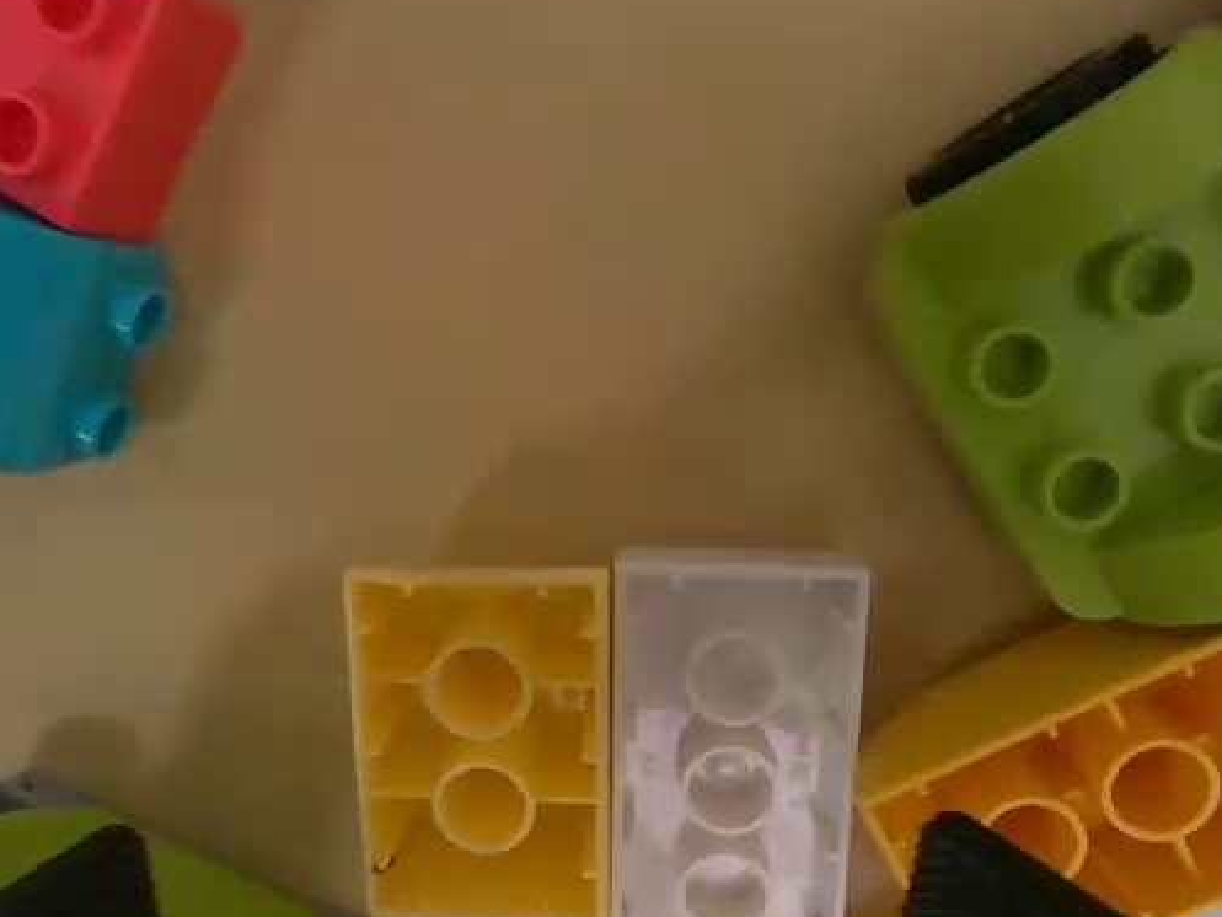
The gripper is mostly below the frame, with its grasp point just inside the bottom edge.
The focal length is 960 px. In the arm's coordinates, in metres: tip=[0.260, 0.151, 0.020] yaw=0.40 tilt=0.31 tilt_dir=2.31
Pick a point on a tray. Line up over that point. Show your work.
Tray: pixel (559, 222)
Where the gripper would land: (559, 750)
Offset right in the image ≈ 0.000 m
Offset up in the image ≈ 0.069 m
Image right, in the arm's axes = (cos(yaw), sin(yaw)) = (cos(0.40), sin(0.40)) = (0.921, 0.389)
Image up, in the arm's axes = (-sin(yaw), cos(yaw)) = (-0.389, 0.921)
Move = offset right × image right + offset up × image up = 0.000 × (0.921, 0.389) + 0.069 × (-0.389, 0.921) = (-0.027, 0.064) m
Goal = tip + move = (0.260, 0.151) + (-0.027, 0.064) = (0.233, 0.215) m
Length of the move = √((-0.027)² + 0.064²) = 0.069 m
Lined up before the move (within 0.02 m)? 0.069 ≥ 0.02, so no
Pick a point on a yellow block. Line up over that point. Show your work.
Yellow block: pixel (414, 775)
Where the gripper would land: (559, 750)
Offset right in the image ≈ -0.019 m
Offset up in the image ≈ -0.004 m
Image right, in the arm's axes = (cos(yaw), sin(yaw)) = (cos(0.40), sin(0.40)) = (0.921, 0.389)
Image up, in the arm's axes = (-sin(yaw), cos(yaw)) = (-0.389, 0.921)
Move = offset right × image right + offset up × image up = -0.019 × (0.921, 0.389) + (-0.004) × (-0.389, 0.921) = (-0.016, -0.011) m
Goal = tip + move = (0.260, 0.151) + (-0.016, -0.011) = (0.244, 0.140) m
Length of the move = √((-0.016)² + (-0.011)²) = 0.019 m
Lined up before the move (within 0.02 m)? 0.019 < 0.02, so yes
